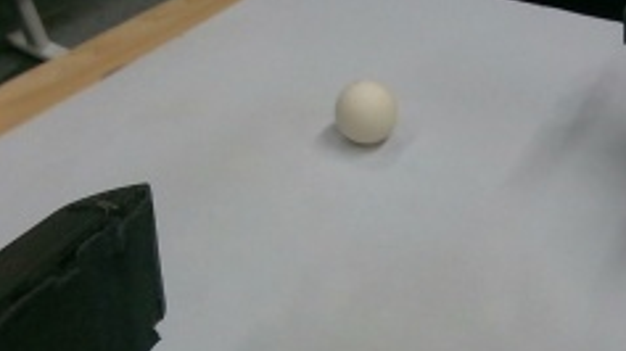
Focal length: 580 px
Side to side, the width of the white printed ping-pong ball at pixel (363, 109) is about 4 cm.
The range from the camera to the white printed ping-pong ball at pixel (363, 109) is 35 cm.
